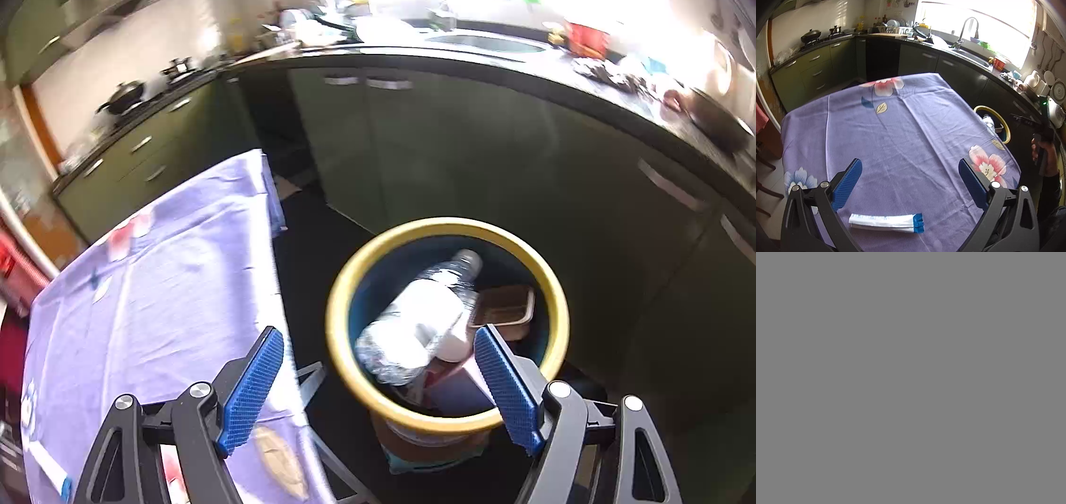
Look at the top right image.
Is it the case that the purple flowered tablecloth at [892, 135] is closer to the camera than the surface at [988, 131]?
yes

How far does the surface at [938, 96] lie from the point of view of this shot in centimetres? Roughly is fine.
42

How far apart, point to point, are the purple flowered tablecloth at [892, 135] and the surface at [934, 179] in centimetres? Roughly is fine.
14

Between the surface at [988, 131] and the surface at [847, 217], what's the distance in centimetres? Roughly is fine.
44

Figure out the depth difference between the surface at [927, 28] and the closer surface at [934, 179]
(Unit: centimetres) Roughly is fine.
86

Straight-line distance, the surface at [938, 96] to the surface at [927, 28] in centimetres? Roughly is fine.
130

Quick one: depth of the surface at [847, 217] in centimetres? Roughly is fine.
15

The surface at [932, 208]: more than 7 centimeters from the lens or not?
yes

